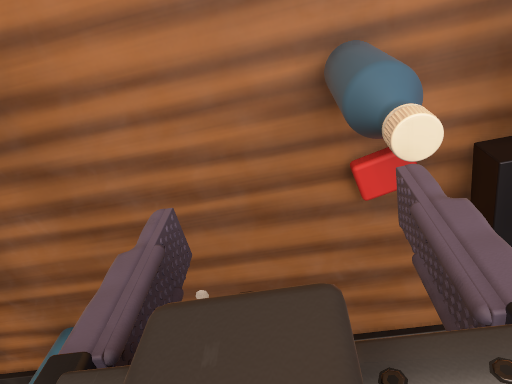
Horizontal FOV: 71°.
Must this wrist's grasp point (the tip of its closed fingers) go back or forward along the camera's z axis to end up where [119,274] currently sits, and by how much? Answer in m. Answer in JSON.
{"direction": "back", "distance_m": 0.035}

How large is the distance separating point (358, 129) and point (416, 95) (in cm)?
4.0

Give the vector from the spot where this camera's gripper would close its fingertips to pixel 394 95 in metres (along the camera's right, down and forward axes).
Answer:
(0.066, -0.065, 0.046)

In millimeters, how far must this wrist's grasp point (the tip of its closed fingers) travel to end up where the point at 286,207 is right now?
255

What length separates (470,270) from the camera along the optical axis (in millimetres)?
90

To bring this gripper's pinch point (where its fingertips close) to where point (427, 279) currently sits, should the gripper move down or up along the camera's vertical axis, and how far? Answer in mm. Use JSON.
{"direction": "down", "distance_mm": 19}

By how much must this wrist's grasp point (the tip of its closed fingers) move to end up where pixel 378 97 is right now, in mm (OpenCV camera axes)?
(59, -65, 52)

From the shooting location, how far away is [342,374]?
41mm

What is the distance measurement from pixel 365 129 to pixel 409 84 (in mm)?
36

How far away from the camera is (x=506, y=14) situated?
1.002ft

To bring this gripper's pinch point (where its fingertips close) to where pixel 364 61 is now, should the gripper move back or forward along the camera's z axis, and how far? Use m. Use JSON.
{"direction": "forward", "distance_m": 0.081}

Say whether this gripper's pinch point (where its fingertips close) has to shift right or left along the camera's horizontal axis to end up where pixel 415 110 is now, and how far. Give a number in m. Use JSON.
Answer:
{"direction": "right", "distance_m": 0.065}

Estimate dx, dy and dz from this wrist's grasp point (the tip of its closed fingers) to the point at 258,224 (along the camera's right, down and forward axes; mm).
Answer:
(-10, 29, 268)

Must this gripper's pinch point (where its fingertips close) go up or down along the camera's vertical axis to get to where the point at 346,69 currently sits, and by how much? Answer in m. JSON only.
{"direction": "up", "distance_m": 0.097}

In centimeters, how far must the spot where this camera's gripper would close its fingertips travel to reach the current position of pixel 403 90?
11.1

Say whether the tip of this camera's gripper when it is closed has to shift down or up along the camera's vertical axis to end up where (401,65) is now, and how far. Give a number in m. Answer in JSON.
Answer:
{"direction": "up", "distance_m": 0.088}

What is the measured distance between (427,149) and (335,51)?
169 mm

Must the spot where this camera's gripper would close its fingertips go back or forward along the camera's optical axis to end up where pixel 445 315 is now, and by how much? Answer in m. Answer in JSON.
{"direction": "back", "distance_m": 0.051}

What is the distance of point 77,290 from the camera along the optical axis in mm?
495

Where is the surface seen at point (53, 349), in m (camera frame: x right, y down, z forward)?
(-0.283, 0.220, 0.499)
